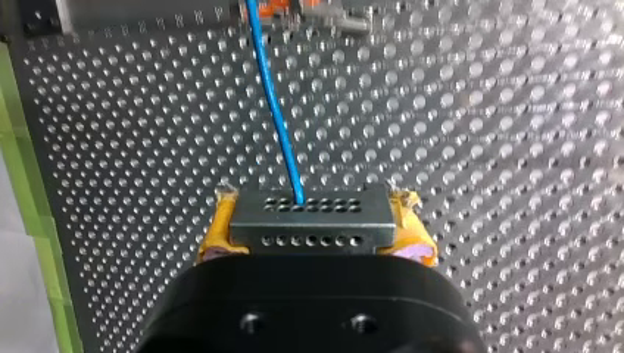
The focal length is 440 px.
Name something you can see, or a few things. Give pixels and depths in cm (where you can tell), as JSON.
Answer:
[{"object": "connector", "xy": [309, 209], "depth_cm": 11.6}, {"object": "blue cable", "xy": [275, 111]}]

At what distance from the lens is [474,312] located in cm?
36.7

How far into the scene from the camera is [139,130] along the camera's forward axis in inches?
16.94

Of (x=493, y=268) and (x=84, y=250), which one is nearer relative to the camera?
(x=493, y=268)

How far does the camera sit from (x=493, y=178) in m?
0.33

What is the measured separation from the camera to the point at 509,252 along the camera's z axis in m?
0.34

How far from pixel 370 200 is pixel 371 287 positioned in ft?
0.14

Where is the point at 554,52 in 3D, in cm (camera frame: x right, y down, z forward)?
(16.3, -8.7, 29.7)

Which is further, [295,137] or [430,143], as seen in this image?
[295,137]

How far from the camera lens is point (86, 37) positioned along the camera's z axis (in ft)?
1.38

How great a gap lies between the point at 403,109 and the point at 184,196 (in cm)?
22.9

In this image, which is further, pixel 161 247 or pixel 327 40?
pixel 161 247

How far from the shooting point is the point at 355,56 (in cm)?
34.2

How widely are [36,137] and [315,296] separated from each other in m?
0.51

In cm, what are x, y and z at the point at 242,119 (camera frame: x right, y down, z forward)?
(-6.1, -5.5, 38.9)

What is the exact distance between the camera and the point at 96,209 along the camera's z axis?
0.48 metres

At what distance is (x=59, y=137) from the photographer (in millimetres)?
470

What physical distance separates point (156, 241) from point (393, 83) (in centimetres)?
29.3
